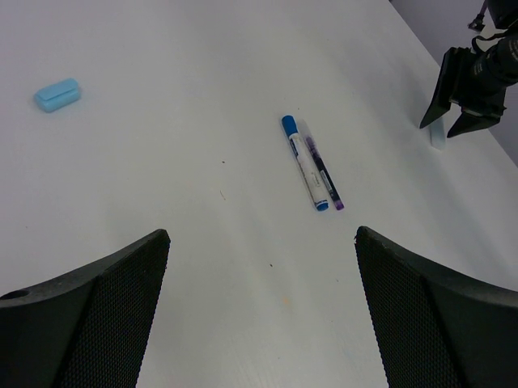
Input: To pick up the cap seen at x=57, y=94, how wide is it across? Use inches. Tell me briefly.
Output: Roughly 1.0 in.
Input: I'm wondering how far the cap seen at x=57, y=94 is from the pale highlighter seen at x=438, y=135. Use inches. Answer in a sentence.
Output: They're about 22.6 in apart.
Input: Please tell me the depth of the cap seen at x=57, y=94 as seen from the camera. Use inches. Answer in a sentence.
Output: I'd say 13.4 in.
